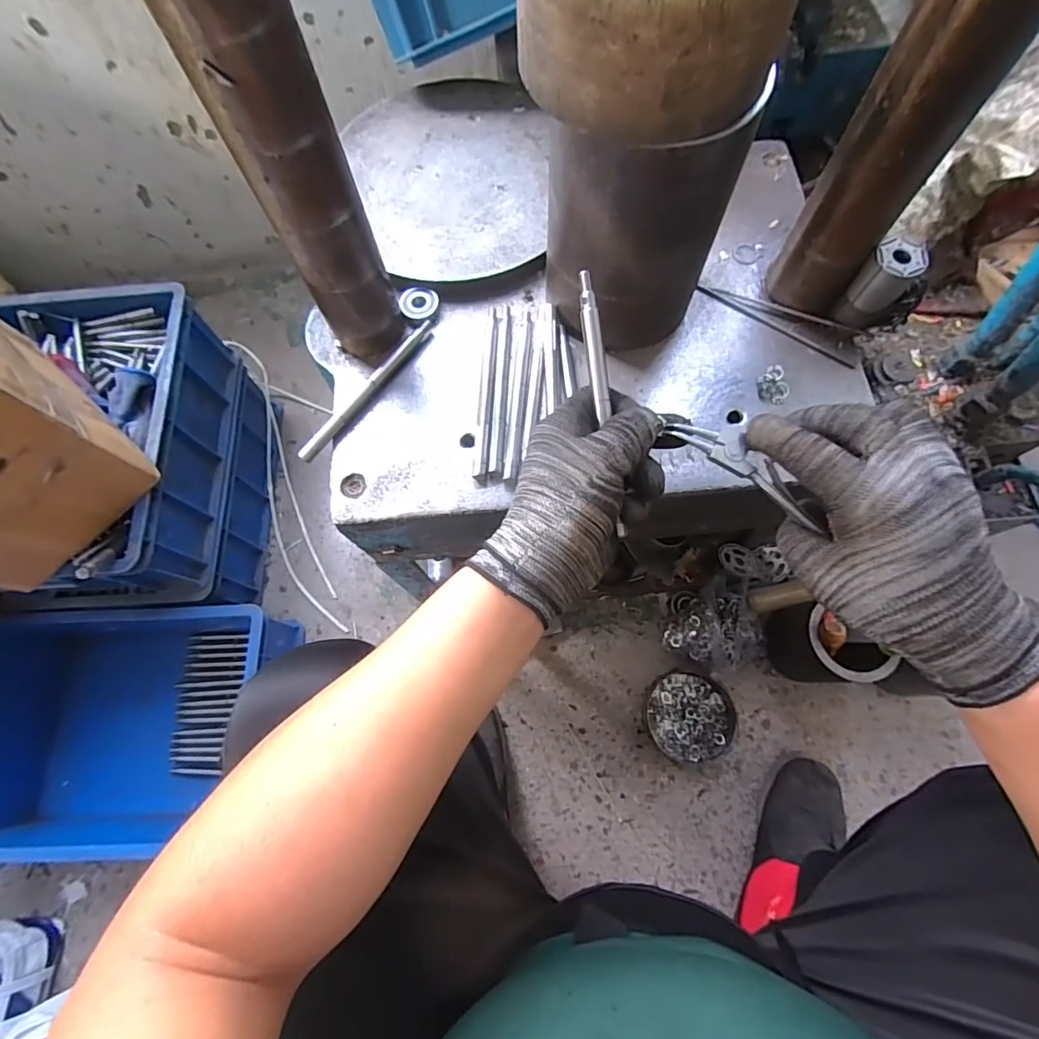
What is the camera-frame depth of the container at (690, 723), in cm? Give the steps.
Edges: (689, 671), (689, 765)
True size across the view: about 13.8 cm
Apparent size = 765 - 671 = 94 px
Focal length: about 520 px
Distance = focal length * true size / apparent size = 520 * 13.8 / 94 = 76.3 cm
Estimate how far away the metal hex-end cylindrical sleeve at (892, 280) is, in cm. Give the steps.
Edges: (914, 240), (863, 313)
True size across the view: about 7.1 cm
Apparent size = sqrt((914 - 863)^2 + (313 - 240)^2) = 89 px
Distance = focal length * true size / apparent size = 520 * 7.1 / 89 = 41.5 cm
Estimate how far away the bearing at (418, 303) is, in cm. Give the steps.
Edges: (398, 304), (439, 304)
True size across the view: about 3.8 cm
Apparent size = 439 - 398 = 41 px
Distance = focal length * true size / apparent size = 520 * 3.8 / 41 = 48.2 cm
